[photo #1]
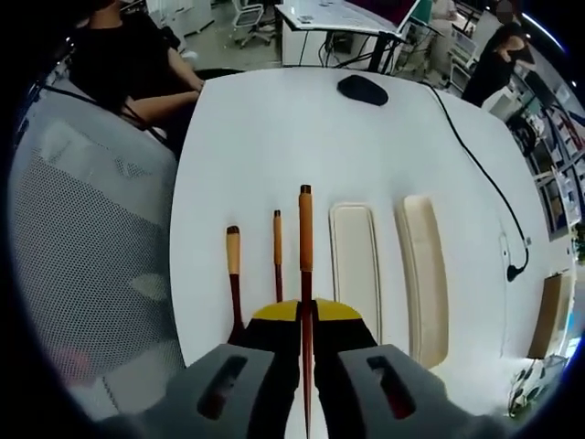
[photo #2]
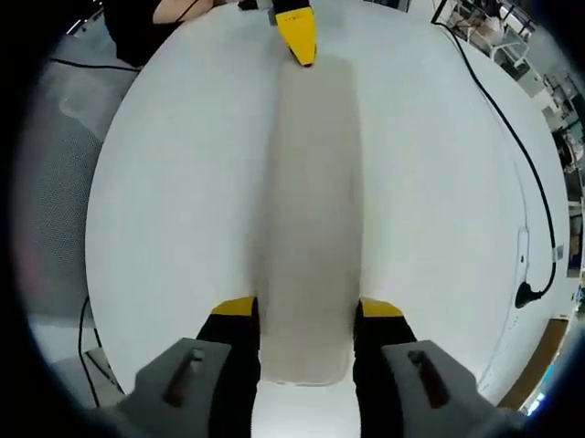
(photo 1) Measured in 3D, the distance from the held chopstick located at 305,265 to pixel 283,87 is 13.5 inches.
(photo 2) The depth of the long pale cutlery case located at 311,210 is 4.2 inches.
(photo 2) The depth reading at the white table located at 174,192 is 5.3 inches.
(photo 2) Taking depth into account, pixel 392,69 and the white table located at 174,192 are 9.9 inches apart.
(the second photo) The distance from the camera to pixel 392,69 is 6.0 inches.
